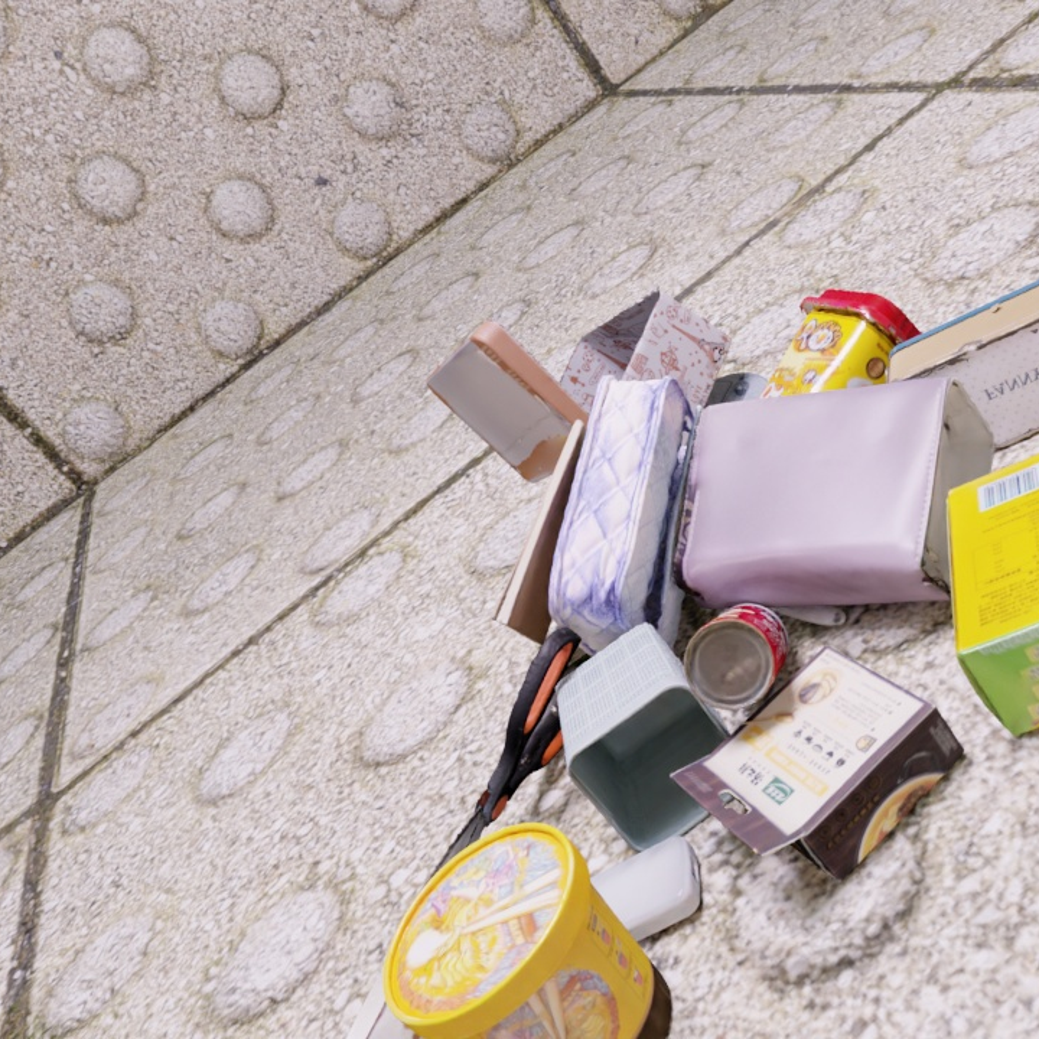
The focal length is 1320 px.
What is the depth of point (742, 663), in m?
0.80
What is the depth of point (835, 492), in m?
0.84
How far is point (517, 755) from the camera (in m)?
0.87
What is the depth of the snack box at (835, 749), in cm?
75.0
